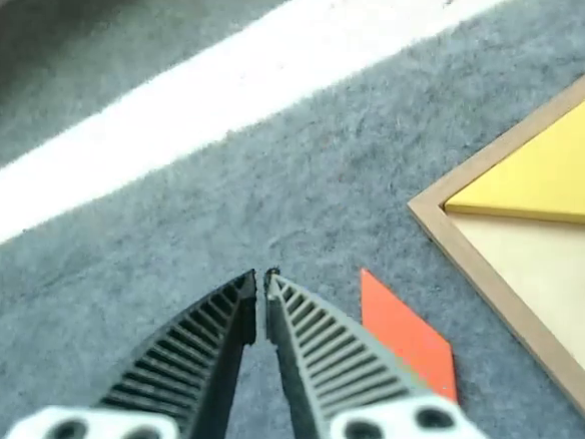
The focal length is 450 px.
<question>What's the camera's distance to pixel 275,95?</question>
<answer>260mm</answer>
<question>Estimate the camera's range to pixel 96,164.</question>
<answer>287mm</answer>
<question>Pixel 318,416 and pixel 250,362: how much farther off is the second one?</question>
<answer>134mm</answer>
<question>Using depth, how far is pixel 275,95 from pixel 434,277?</question>
<answer>135mm</answer>
